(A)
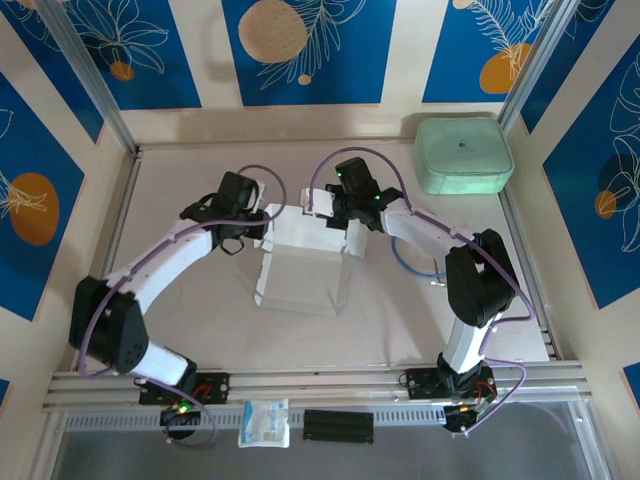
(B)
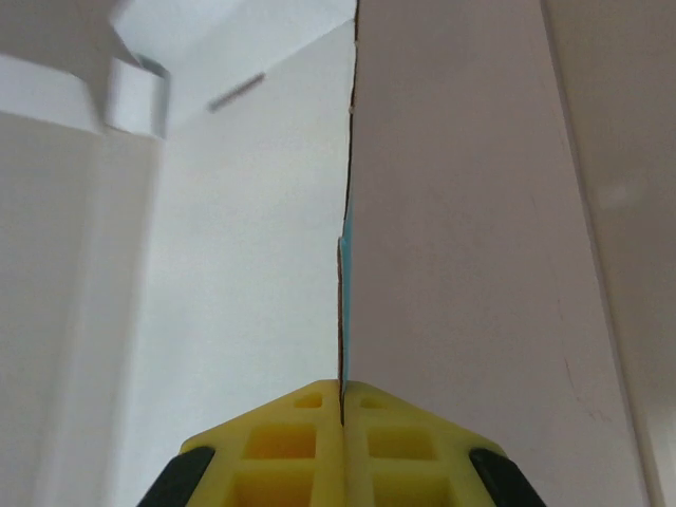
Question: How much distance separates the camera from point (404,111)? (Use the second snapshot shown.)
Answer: Point (404,111) lies at roughly 30.6 cm from the camera.

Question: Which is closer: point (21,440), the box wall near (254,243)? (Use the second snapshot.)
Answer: Between point (21,440) and the box wall near (254,243), the lens is nearest to point (21,440).

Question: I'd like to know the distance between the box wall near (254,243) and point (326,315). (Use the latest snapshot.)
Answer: A straight line from the box wall near (254,243) to point (326,315) would be 6.0 cm long.

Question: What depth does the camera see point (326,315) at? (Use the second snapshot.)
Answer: Point (326,315) sits 24.5 cm from the camera.

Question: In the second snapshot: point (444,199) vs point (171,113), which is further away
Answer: Comparing how far point (444,199) and point (171,113) are from the camera, the farther is point (444,199).

